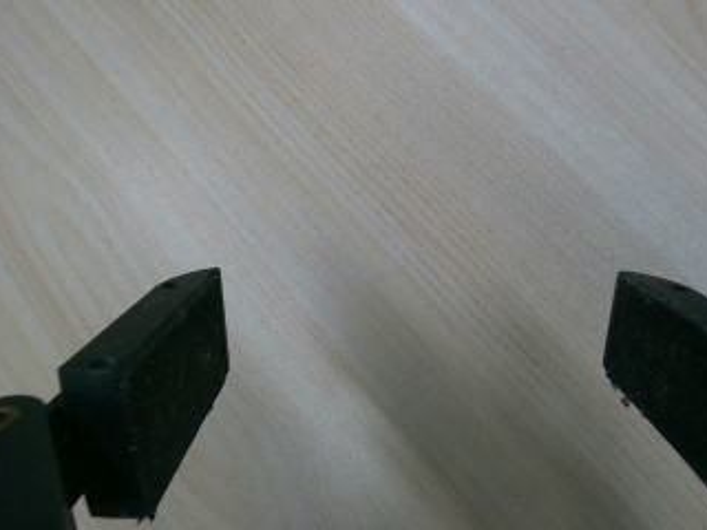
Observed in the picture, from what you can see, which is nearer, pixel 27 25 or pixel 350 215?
pixel 350 215

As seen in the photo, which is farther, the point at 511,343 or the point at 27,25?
the point at 27,25

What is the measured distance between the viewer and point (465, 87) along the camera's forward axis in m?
0.137

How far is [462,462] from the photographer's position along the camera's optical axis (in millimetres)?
127

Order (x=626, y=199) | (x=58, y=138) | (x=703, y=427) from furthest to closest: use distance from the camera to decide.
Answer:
(x=58, y=138), (x=626, y=199), (x=703, y=427)

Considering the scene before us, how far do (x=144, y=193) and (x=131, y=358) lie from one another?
10.4 centimetres

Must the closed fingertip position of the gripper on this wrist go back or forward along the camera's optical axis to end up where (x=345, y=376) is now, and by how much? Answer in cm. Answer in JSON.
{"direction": "forward", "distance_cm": 2.4}

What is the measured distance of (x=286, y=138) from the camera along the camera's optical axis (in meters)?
0.147

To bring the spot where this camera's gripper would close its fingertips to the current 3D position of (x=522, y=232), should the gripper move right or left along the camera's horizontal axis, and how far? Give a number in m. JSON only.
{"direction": "right", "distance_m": 0.032}

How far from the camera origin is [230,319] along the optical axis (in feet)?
0.477

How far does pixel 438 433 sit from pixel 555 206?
0.228 feet

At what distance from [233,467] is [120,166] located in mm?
101

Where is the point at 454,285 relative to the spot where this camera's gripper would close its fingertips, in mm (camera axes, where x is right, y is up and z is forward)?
(14, 1, 20)

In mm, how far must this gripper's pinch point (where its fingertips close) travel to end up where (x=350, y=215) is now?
38

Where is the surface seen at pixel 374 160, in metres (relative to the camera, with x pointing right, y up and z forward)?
(0.006, 0.031, 0.141)

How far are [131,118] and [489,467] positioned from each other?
15.3 cm

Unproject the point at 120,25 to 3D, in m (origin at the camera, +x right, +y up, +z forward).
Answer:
(-0.078, 0.081, 0.164)

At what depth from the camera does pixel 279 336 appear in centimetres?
14.1

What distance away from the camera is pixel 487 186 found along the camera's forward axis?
0.436 feet

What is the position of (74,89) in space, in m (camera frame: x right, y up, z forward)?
(-0.094, 0.060, 0.166)

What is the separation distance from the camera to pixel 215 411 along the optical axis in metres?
0.143

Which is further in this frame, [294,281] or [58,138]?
[58,138]

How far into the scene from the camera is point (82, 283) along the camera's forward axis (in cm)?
15.7

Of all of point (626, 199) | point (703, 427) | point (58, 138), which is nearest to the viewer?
point (703, 427)

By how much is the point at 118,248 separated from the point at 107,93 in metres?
0.053

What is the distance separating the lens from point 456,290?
0.132 metres

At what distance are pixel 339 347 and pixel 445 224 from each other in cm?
4.6
